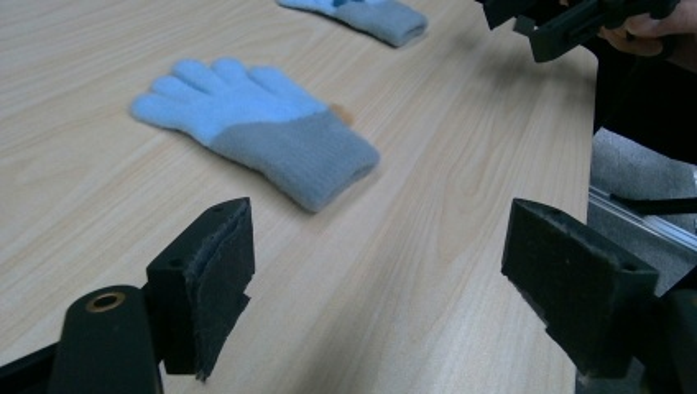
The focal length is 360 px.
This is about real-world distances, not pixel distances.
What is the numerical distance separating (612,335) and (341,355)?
0.311 feet

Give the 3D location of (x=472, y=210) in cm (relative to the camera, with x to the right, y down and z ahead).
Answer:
(6.9, 0.8, 19.9)

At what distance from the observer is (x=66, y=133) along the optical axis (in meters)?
0.177

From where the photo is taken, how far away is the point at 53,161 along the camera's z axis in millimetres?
166

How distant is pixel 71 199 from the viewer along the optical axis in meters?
0.156

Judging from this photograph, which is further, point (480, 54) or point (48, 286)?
point (480, 54)

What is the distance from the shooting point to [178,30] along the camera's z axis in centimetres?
25.3

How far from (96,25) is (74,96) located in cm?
7.6

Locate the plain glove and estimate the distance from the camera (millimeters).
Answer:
[255,130], 183 millimeters

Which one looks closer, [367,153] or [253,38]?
[367,153]

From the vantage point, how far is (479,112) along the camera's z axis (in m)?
0.263

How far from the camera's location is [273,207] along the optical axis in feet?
0.572

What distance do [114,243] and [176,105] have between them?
3.27 inches

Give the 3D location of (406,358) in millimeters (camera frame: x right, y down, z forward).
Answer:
(23, 64, 141)

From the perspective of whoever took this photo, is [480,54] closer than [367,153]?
No

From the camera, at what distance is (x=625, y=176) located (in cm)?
132.4

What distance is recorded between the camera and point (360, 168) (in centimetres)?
18.6

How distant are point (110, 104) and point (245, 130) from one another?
0.269 ft
